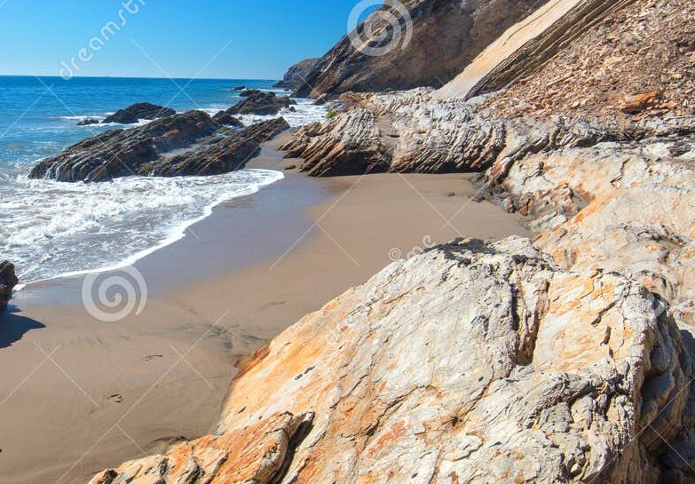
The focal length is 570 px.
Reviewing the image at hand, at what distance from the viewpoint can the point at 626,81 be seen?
18.4 meters

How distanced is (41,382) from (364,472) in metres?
5.14

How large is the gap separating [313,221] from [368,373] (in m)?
9.81

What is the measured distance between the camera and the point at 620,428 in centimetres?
377

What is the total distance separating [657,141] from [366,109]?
42.5 feet

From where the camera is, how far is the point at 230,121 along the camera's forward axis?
1407 inches

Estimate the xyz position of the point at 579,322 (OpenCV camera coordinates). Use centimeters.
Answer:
(172, 58, 486)

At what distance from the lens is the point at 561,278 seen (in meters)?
5.57

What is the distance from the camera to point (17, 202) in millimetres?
15961

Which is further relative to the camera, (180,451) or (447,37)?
(447,37)

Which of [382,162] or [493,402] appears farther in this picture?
[382,162]

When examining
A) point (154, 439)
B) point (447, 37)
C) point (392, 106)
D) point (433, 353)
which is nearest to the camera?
point (433, 353)

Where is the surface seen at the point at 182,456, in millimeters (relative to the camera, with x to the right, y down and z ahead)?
(-1435, 1806, 4868)

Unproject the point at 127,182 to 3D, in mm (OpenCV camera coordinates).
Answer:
(-8000, -2152, 19353)

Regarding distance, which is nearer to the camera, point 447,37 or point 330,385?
point 330,385

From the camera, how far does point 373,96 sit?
35.9 metres

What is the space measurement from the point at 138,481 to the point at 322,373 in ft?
5.95

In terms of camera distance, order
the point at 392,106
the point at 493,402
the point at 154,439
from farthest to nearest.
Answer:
1. the point at 392,106
2. the point at 154,439
3. the point at 493,402

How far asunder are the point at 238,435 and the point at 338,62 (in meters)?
50.3

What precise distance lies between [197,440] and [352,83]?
45757 mm

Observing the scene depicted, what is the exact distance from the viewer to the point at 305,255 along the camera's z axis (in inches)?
466

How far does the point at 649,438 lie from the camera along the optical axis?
4171 mm

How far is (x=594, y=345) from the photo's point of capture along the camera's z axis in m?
4.52
